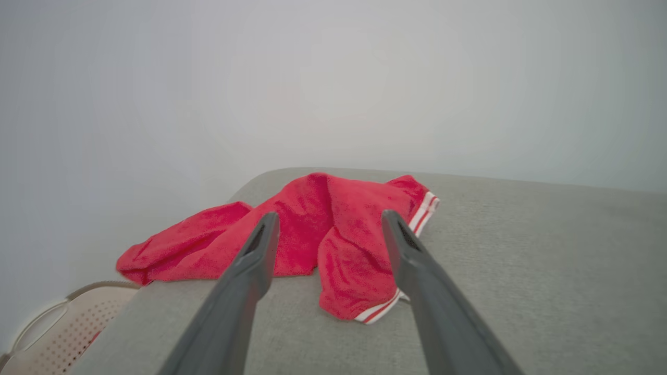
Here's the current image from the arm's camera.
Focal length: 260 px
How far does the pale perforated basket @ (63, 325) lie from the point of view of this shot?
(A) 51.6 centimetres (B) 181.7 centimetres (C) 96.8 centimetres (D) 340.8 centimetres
(A)
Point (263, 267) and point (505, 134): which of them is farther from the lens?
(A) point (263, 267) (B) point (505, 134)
(B)
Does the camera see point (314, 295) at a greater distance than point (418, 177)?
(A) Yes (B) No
(B)
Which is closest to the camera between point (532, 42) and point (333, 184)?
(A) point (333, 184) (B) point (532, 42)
(A)
